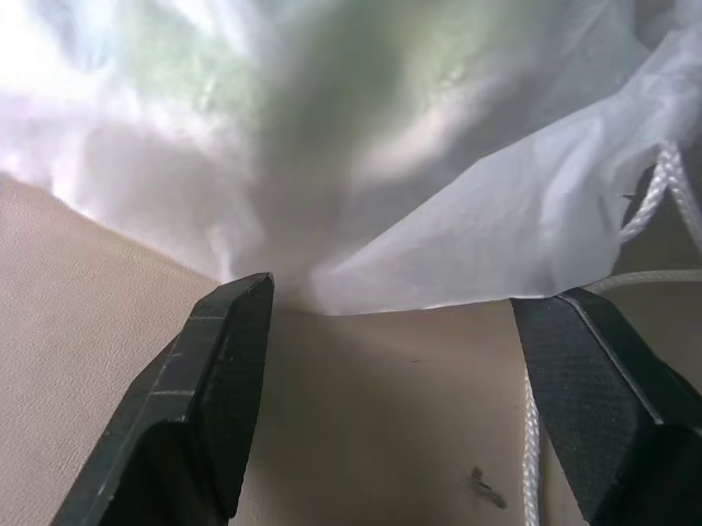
(1) Please tell me whether the spot at (x=602, y=368) or the spot at (x=430, y=347) is farther from the camera. Answer in a sentence.
Solution: Of the spot at (x=602, y=368) and the spot at (x=430, y=347), the one farther from the camera is the spot at (x=430, y=347).
(2) Please tell me whether the spot at (x=347, y=323) or the spot at (x=600, y=353) is farther from the camera. Answer in a sentence.
Solution: Of the spot at (x=347, y=323) and the spot at (x=600, y=353), the one farther from the camera is the spot at (x=347, y=323).
(3) In this picture, how far from the camera is the spot at (x=154, y=194) (inches)? Tell me briefly.
Solution: The depth of the spot at (x=154, y=194) is 3.6 inches.
(4) So how far away from us is the spot at (x=455, y=481) in this picture (inches)? Answer in a sentence.
Solution: The z-distance from the camera to the spot at (x=455, y=481) is 3.7 inches.
(5) Give me the range from the camera to the spot at (x=513, y=302). Give it in inches. Answer in a sentence.
Solution: The spot at (x=513, y=302) appears at a camera distance of 3.6 inches.
